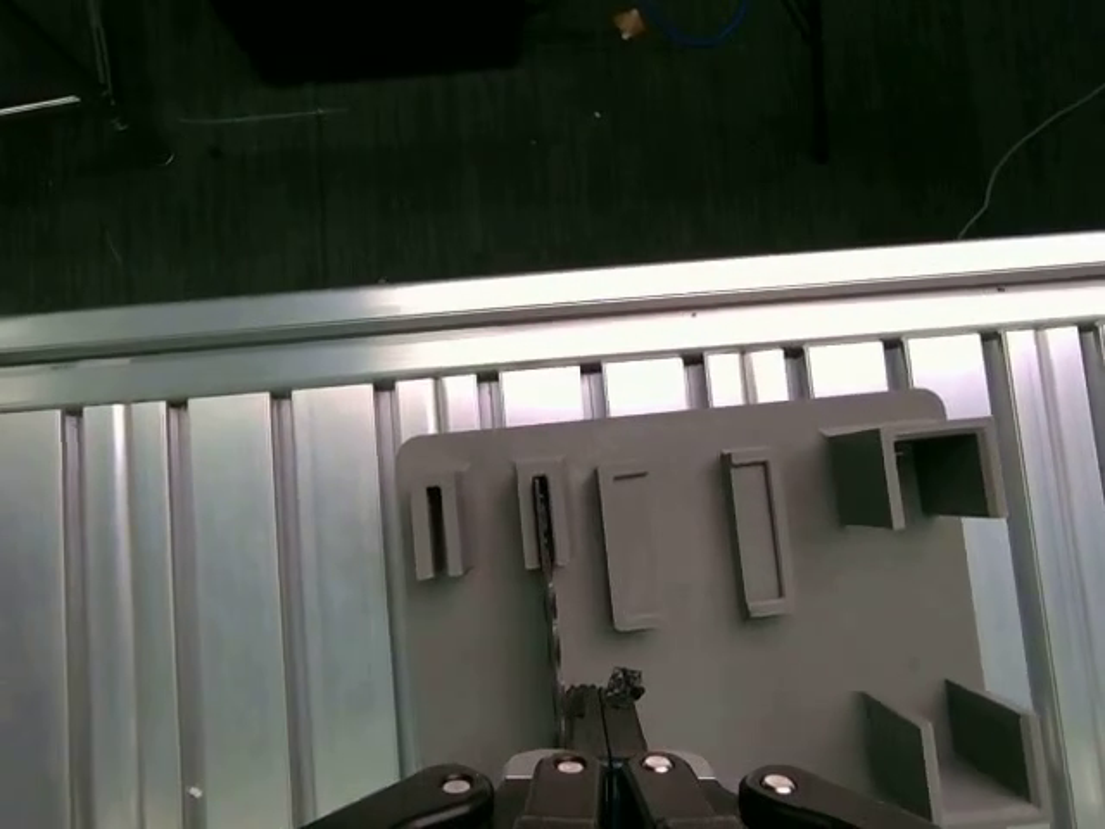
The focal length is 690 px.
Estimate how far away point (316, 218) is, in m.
1.080
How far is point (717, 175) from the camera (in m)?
1.100
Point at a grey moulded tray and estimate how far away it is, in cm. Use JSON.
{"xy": [762, 556], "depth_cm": 24.2}
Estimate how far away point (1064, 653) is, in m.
0.258
